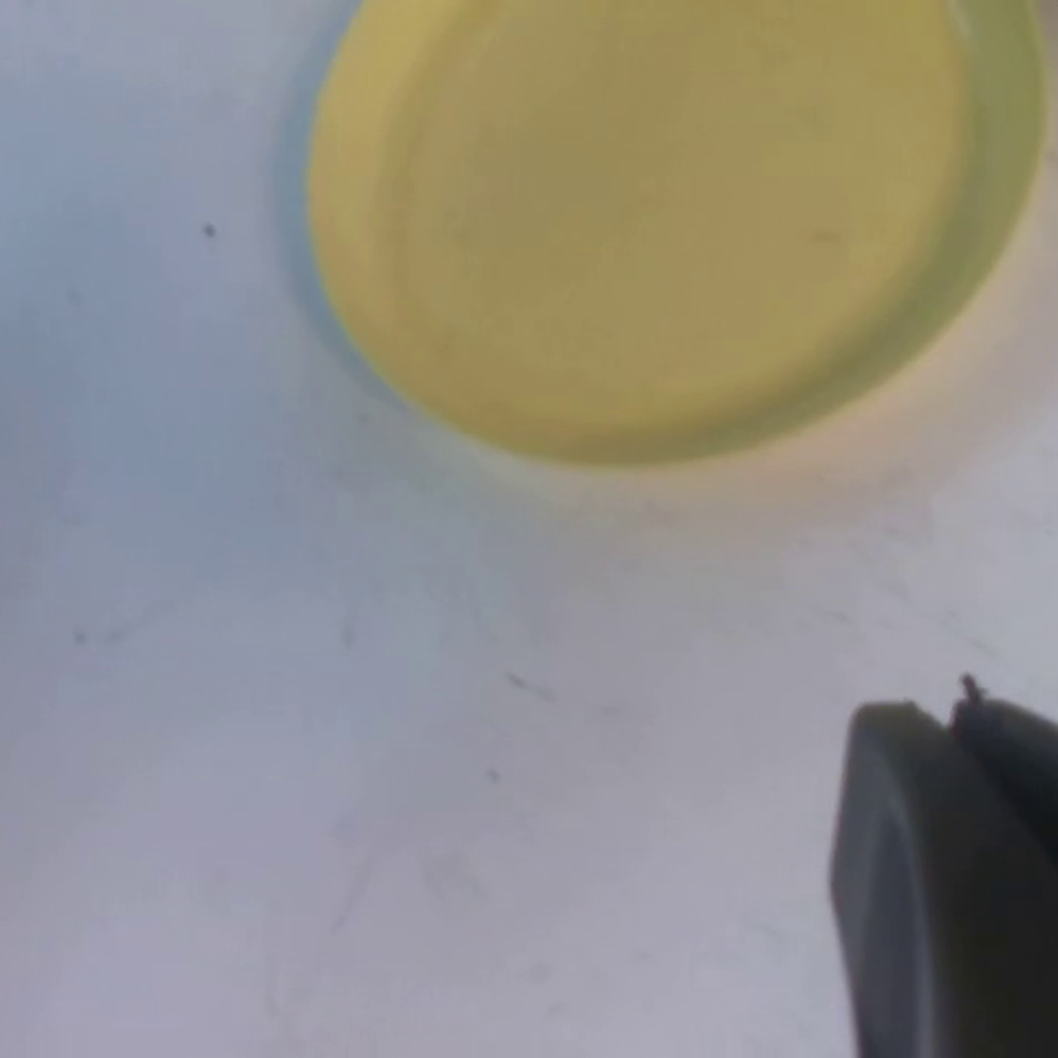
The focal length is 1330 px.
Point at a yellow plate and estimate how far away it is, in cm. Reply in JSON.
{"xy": [622, 230], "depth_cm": 36.5}
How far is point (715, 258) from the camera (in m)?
0.354
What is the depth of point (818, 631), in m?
0.322
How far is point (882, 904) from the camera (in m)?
0.101
